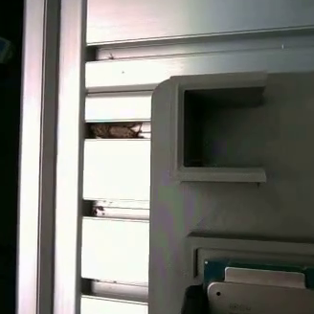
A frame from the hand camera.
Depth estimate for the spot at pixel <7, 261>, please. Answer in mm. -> About 1067mm from the camera.
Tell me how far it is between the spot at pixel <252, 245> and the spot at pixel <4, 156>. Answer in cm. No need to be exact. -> My estimate is 103cm.
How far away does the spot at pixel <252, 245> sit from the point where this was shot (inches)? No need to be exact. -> About 6in.
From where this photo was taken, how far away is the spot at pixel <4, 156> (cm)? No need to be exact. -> Roughly 107cm from the viewpoint.
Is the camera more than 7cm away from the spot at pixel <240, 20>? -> yes
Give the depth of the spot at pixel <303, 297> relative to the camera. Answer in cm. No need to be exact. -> Looks like 13cm.
